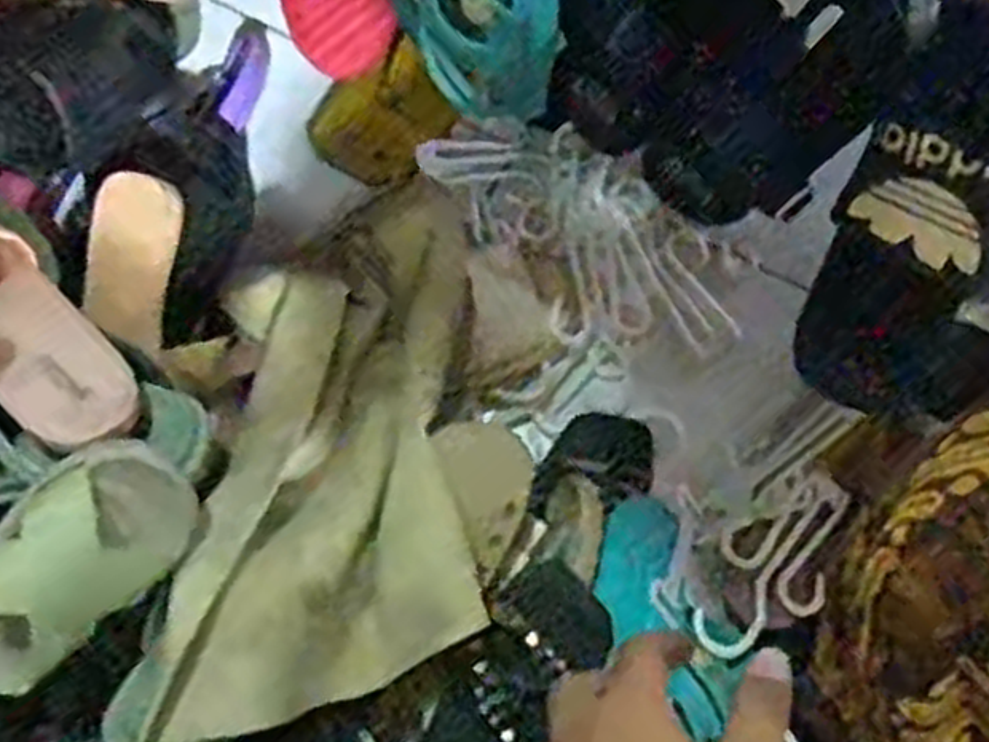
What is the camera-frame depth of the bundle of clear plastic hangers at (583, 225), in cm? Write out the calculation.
Edge pixels: (458, 123), (723, 341)
Real size across the view ≈ 28.0 cm
Size in pixels = √((723 − 458)² + (341 − 123)²) = 343 px
Focal length ≈ 1150 px
Distance from the camera = focal length × real size ÷ size in pixels = 1150 × 28.0 ÷ 343 = 93.9 cm
